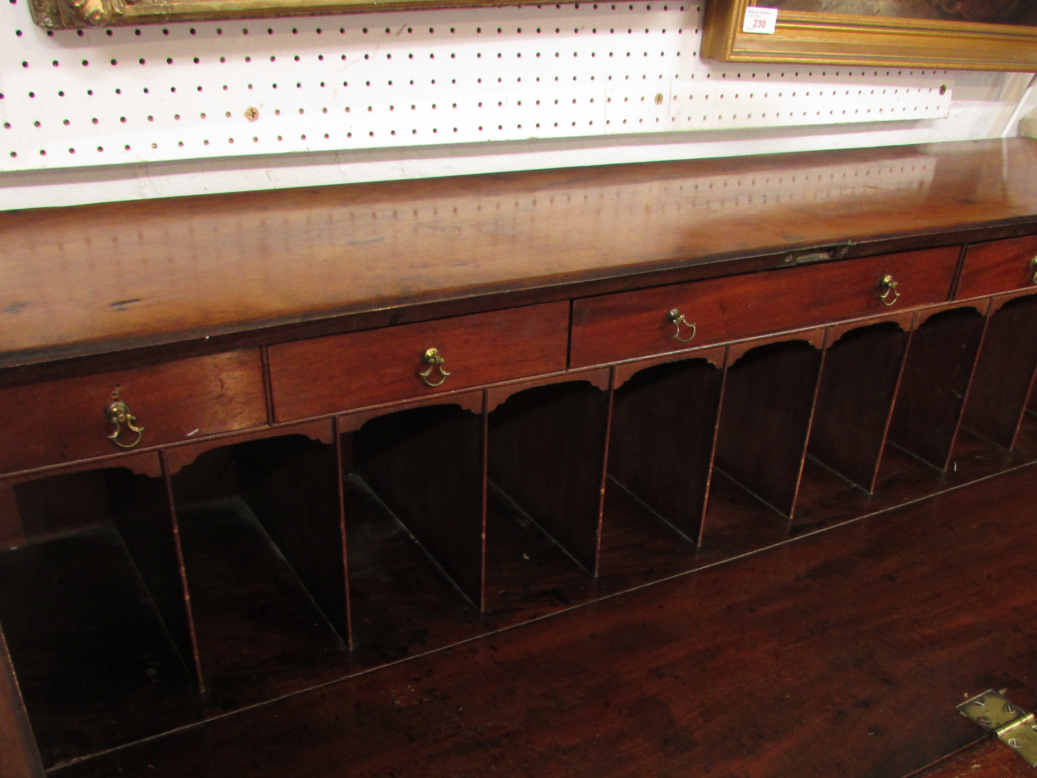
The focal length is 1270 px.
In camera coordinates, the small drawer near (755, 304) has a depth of 92.9 cm.
